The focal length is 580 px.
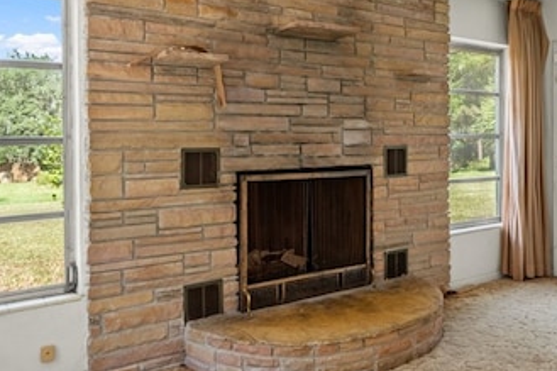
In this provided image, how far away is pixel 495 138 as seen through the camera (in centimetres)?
485

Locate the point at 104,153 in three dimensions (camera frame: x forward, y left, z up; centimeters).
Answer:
(307, 85, 17)

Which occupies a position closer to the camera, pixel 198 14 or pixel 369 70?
pixel 198 14

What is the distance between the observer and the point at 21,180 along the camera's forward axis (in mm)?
3080

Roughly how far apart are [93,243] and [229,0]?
151 cm

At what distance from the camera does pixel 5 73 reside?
9.86 feet

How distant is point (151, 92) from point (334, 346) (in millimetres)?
1622

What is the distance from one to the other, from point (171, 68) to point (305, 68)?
0.87m

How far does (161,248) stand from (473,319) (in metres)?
2.08

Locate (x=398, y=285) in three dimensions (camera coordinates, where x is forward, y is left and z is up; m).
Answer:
(3.95, -0.83, -0.67)

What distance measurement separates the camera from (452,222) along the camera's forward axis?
15.3 feet

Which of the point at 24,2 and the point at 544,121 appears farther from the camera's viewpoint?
the point at 544,121

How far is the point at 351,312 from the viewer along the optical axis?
135 inches

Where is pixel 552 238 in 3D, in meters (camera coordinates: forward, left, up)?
(4.90, -2.42, -0.47)

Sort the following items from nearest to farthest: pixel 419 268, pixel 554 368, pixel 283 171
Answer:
1. pixel 554 368
2. pixel 283 171
3. pixel 419 268

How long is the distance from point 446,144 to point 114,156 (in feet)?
8.10

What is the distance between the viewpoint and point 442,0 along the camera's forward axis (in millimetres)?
4273

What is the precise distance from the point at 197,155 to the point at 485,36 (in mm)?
2708

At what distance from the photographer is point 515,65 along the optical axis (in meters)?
4.61

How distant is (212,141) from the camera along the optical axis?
3.36m

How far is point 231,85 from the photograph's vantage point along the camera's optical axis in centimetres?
340

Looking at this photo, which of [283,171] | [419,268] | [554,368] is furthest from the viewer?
[419,268]
